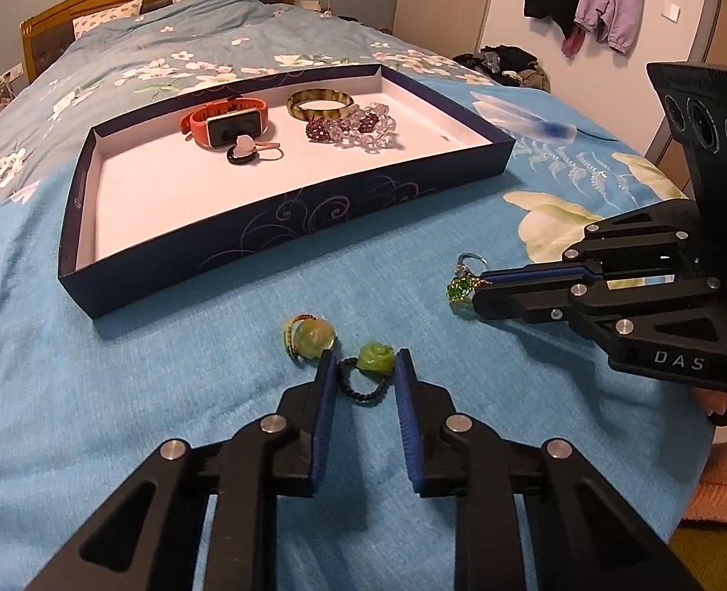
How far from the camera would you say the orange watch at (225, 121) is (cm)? 20.4 centimeters
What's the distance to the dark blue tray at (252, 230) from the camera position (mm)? 149 millimeters
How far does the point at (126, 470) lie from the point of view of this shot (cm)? 9.1 centimeters
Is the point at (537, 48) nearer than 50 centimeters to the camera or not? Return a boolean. False
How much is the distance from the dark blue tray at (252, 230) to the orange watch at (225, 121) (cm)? 12.0 centimeters
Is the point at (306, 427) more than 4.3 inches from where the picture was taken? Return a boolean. False
